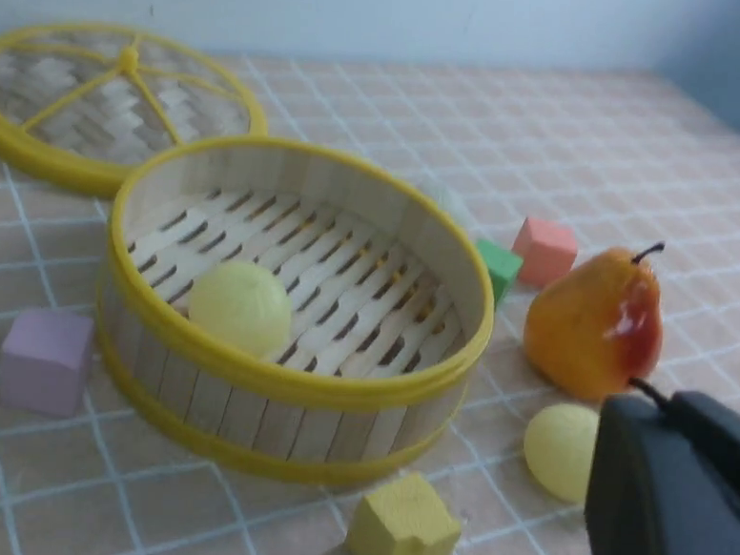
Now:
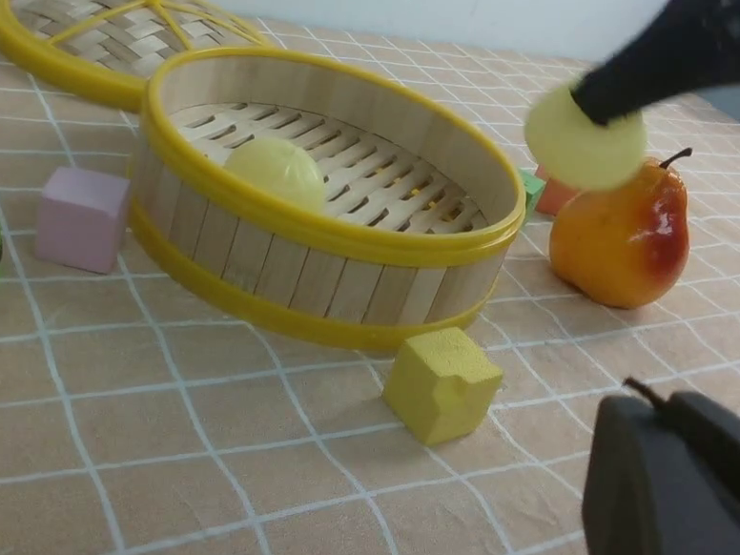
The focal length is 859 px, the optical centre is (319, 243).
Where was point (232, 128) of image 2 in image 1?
[203, 225]
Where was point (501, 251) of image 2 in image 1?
[466, 378]
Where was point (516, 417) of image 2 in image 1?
out of view
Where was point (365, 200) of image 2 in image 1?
[335, 306]
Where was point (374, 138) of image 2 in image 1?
[350, 219]
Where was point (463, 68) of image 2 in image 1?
[454, 96]
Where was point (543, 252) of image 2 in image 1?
[519, 337]
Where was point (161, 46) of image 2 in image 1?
[137, 123]
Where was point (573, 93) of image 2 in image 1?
moved
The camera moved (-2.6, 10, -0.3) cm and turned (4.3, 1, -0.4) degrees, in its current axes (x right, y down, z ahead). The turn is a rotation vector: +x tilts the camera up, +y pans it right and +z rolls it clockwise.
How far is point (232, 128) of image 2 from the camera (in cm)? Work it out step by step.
Match in image 1: (203, 225)
Lens distortion: small
Without the rotation = (203, 225) rotated by (-4.3, -1, 0.4) degrees = (187, 289)
Shift in y = 289 - 128 = 161 px
Pixels from centre = 289 - 243 = 46 px
Depth = (focal length * move down - pixels from centre * move ahead) / shift = (859 * 10 - 46 * (-0.3)) / 161 = (8590 - (-13.8)) / 161 = 8603.8 / 161 = 53.4 cm
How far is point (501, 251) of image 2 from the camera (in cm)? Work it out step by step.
Match in image 1: (466, 378)
Lens distortion: small
Without the rotation = (466, 378) rotated by (-4.3, -1, 0.4) degrees = (451, 445)
Shift in y = 445 - 251 = 194 px
Pixels from centre = 445 - 243 = 202 px
Depth = (focal length * move down - pixels from centre * move ahead) / shift = (859 * 10 - 202 * (-0.3)) / 194 = (8590 - (-60.6)) / 194 = 8650.6 / 194 = 44.6 cm
